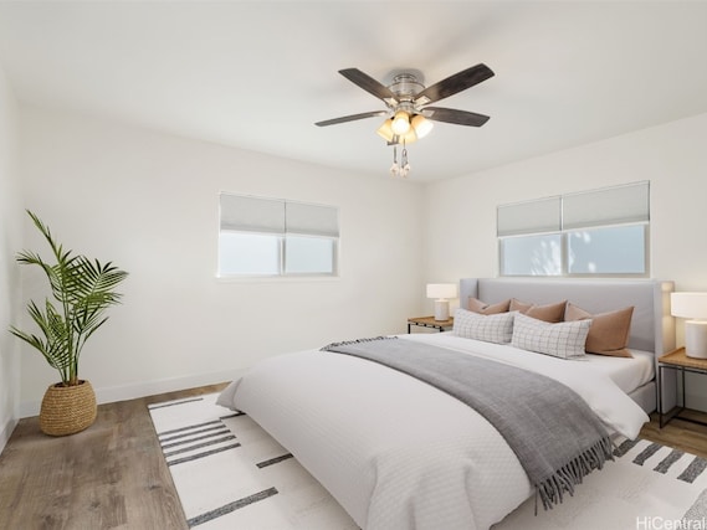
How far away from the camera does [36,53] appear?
2.18 meters

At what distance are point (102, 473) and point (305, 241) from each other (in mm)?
2976

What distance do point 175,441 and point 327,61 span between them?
8.86 feet

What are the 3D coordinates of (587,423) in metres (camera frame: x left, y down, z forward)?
(-1.23, 0.84, 1.98)

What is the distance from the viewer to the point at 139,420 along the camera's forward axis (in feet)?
9.26

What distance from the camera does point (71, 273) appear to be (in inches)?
103

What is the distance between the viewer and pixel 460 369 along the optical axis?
2.26 m

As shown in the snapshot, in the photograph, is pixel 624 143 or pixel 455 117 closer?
pixel 455 117

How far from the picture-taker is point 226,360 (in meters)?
3.80

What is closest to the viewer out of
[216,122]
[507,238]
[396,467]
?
[396,467]

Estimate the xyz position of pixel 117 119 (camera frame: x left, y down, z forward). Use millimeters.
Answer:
(2069, -1274, 3126)

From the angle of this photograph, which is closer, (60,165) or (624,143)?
(60,165)

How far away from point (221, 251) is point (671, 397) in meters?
4.28

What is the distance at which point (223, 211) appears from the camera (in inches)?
152

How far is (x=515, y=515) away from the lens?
1.75 m

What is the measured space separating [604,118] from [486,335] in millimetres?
2099

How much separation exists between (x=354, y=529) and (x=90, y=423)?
2.21 meters

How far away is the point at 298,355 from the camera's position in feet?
9.18

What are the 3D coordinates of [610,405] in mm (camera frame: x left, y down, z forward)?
(-1482, 810, 2170)

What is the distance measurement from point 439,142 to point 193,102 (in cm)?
228

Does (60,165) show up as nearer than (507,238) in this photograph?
Yes

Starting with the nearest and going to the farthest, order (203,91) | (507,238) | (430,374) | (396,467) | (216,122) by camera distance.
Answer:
1. (396,467)
2. (430,374)
3. (203,91)
4. (216,122)
5. (507,238)

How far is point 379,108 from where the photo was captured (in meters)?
2.92
